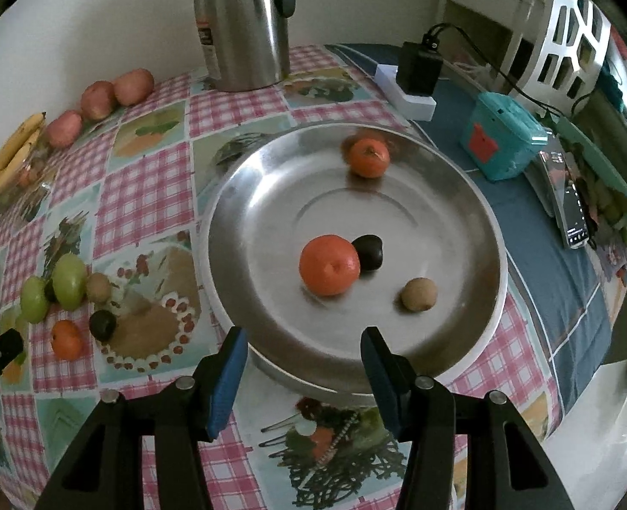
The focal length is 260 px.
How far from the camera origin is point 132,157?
0.257 m

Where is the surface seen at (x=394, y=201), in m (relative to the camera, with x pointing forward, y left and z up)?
(0.229, -0.075, 0.049)

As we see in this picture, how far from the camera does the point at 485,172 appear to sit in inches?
9.92

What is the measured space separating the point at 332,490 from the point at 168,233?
0.803 feet

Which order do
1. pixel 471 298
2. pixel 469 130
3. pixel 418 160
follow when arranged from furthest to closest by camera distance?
1. pixel 469 130
2. pixel 418 160
3. pixel 471 298

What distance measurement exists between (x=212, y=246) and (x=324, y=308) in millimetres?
90

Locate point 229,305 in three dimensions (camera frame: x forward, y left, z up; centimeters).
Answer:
(15.7, 5.2, -3.1)

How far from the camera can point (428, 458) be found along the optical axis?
4.3 centimetres

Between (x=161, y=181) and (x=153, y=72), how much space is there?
0.318 m

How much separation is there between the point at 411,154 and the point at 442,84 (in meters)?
0.289

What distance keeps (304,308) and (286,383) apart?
0.062 m

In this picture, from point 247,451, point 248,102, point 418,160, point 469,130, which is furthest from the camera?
point 248,102

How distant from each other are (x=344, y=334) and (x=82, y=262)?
0.246 m

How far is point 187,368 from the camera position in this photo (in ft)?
0.531

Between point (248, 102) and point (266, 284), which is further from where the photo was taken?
point (248, 102)

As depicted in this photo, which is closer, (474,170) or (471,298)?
(471,298)

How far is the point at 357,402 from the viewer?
0.127 metres

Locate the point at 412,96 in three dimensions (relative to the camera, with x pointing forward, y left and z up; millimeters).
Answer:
(274, -128, 203)

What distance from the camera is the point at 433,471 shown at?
0.039 metres

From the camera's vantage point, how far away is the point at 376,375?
0.089 m

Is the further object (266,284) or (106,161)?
(106,161)

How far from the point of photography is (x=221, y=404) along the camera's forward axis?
0.071 metres

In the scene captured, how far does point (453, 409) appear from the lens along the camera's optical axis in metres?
0.058
